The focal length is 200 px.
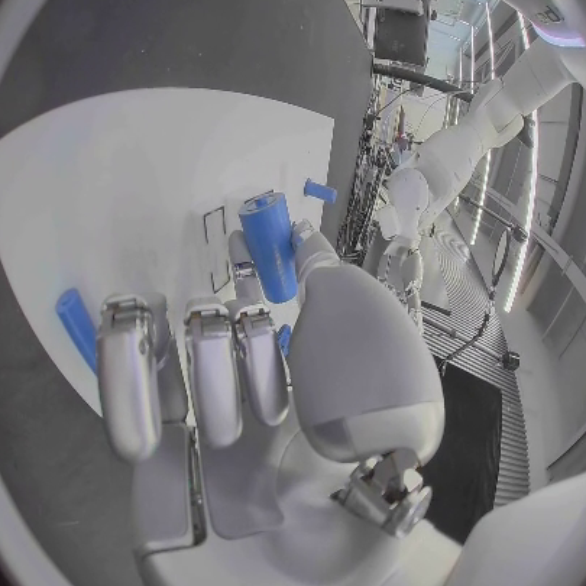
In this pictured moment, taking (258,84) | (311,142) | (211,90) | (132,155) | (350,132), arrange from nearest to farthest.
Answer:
1. (132,155)
2. (211,90)
3. (258,84)
4. (311,142)
5. (350,132)

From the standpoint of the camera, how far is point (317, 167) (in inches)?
10.73

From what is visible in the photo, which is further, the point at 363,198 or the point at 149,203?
the point at 363,198

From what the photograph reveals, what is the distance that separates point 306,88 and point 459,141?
31.9 cm

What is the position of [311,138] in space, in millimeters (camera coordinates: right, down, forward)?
(25, -167, 230)

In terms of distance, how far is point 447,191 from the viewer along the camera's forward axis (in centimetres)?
27.4

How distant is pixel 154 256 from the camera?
0.103 m

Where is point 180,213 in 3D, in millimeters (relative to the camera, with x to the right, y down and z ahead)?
(-74, -40, 110)

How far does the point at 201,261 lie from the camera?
0.140 m

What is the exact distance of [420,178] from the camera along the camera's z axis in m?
0.273

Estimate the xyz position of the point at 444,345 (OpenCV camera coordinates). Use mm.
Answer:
(822, 242, 859)

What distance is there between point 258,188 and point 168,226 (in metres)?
0.091

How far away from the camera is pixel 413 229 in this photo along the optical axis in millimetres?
312

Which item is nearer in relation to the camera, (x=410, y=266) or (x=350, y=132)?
(x=410, y=266)

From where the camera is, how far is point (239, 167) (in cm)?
14.2

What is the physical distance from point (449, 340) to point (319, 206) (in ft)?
3.411

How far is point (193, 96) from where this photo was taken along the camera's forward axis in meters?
0.086

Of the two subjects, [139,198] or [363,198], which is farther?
[363,198]

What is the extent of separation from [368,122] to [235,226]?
22.52 inches

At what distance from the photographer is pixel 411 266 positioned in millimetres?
327

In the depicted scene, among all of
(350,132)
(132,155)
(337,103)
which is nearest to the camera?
(132,155)

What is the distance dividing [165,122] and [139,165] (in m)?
0.025
